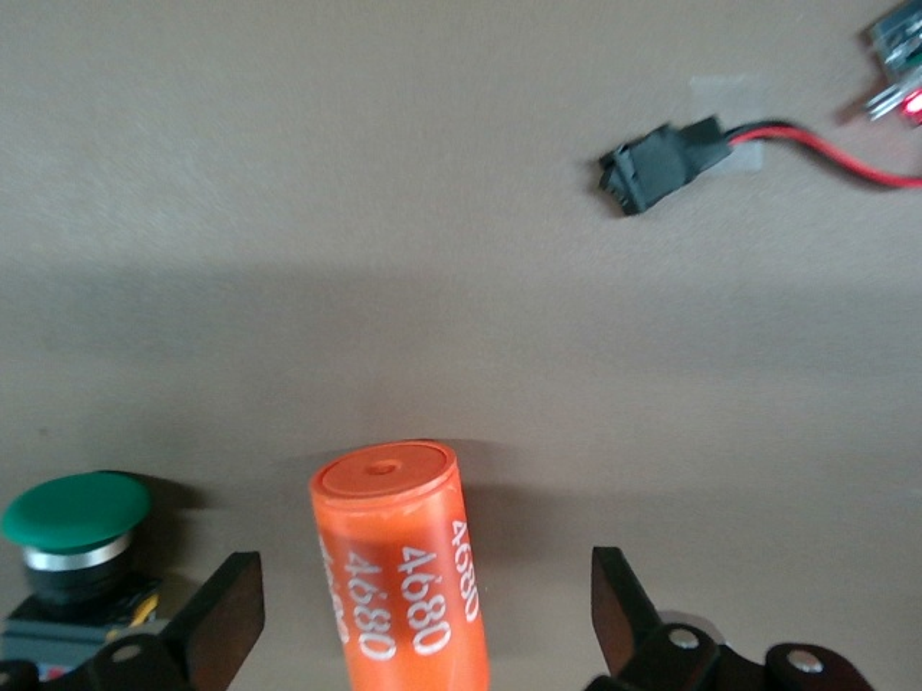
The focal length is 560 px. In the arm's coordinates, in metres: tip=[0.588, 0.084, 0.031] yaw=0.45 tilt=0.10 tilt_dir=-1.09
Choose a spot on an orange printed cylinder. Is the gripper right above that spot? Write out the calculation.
Orange printed cylinder: pixel (398, 560)
Where the gripper would land: (430, 562)
Offset right in the image ≈ -0.008 m
Offset up in the image ≈ 0.006 m
Image right, in the arm's axes = (cos(yaw), sin(yaw)) = (cos(0.45), sin(0.45)) = (0.900, 0.435)
Image up, in the arm's axes = (-sin(yaw), cos(yaw)) = (-0.435, 0.900)
Move = offset right * image right + offset up * image up = -0.008 * (0.900, 0.435) + 0.006 * (-0.435, 0.900) = (-0.010, 0.002) m
Goal = tip + move = (0.588, 0.084) + (-0.010, 0.002) = (0.578, 0.086) m
Length of the move = sqrt((-0.010)^2 + 0.002^2) = 0.010 m
Lined up (within 0.02 m)? 0.010 < 0.02, so yes
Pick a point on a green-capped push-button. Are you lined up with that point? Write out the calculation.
Green-capped push-button: pixel (74, 539)
Where the gripper would land: (430, 562)
Offset right in the image ≈ -0.112 m
Offset up in the image ≈ 0.004 m
Image right, in the arm's axes = (cos(yaw), sin(yaw)) = (cos(0.45), sin(0.45)) = (0.900, 0.435)
Image up, in the arm's axes = (-sin(yaw), cos(yaw)) = (-0.435, 0.900)
Move = offset right * image right + offset up * image up = -0.112 * (0.900, 0.435) + 0.004 * (-0.435, 0.900) = (-0.103, -0.045) m
Goal = tip + move = (0.588, 0.084) + (-0.103, -0.045) = (0.485, 0.039) m
Length of the move = sqrt((-0.103)^2 + (-0.045)^2) = 0.112 m
Lined up (within 0.02 m)? 0.112 >= 0.02, so no
